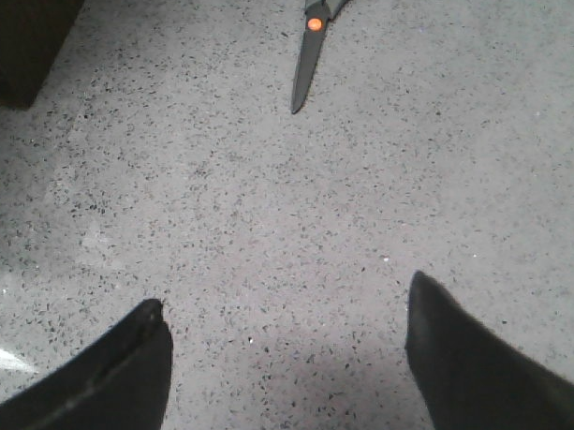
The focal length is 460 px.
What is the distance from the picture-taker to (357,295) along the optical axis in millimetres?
256

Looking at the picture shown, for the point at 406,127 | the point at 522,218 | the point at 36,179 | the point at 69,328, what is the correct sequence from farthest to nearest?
the point at 406,127, the point at 522,218, the point at 36,179, the point at 69,328

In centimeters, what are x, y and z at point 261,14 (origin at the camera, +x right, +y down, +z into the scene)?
(-1.9, -15.2, 34.8)

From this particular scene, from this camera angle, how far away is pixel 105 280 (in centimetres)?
24.5

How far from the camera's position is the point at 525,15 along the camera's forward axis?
37.9 cm

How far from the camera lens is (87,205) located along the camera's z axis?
0.863 ft

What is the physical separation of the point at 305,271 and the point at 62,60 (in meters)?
0.215

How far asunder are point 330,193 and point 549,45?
23.1 centimetres

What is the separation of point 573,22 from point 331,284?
0.316 meters

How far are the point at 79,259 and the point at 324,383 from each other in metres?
0.144

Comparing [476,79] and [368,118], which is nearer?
[368,118]

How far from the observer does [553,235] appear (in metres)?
0.286

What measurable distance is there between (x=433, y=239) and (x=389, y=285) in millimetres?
42

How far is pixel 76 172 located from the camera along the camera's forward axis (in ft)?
0.889

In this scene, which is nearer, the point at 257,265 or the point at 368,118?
the point at 257,265

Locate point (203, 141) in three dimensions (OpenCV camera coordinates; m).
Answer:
(-0.053, -0.046, 0.290)

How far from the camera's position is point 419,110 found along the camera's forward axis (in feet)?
1.053

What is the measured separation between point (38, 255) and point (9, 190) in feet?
0.149

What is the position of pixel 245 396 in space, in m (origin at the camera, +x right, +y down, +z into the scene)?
(-0.020, 0.088, 0.227)

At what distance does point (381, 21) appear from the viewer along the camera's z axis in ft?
1.176

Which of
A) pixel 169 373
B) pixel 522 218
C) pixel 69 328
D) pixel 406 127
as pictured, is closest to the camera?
pixel 169 373

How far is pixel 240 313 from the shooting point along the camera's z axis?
9.65 inches
